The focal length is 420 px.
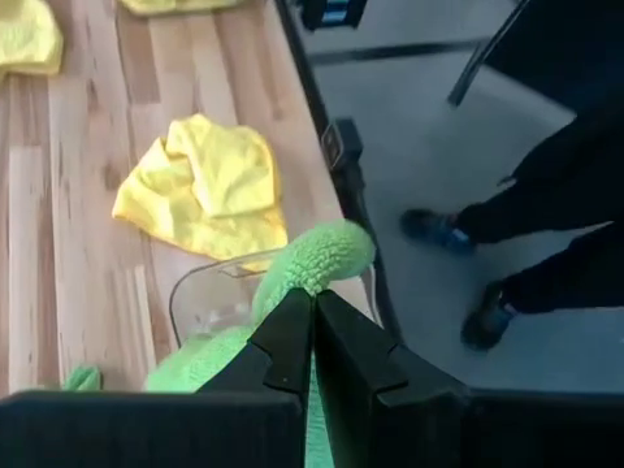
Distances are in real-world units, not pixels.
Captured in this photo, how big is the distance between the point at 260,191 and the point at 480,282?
1.235 meters

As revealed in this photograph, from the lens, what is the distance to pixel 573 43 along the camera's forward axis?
1.564m

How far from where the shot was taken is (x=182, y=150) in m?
0.453

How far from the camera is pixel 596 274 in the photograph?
1.038 m

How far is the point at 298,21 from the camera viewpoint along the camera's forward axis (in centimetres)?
61.2

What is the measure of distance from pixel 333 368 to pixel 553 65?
1.953 metres

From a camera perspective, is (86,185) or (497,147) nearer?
(86,185)

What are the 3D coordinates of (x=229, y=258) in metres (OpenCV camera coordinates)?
(-0.090, 0.026, 0.450)

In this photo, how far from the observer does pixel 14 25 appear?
49.4 centimetres

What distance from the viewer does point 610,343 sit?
59.55 inches

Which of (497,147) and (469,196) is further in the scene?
(497,147)

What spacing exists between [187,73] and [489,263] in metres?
1.309

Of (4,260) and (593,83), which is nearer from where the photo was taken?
(4,260)

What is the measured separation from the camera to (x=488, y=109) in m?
1.854

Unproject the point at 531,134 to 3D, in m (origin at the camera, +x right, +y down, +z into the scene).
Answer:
(0.909, -0.416, 1.837)

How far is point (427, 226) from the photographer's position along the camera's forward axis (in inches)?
61.18

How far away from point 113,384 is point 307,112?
15.28 inches

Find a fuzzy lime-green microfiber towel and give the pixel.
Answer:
(304,260)
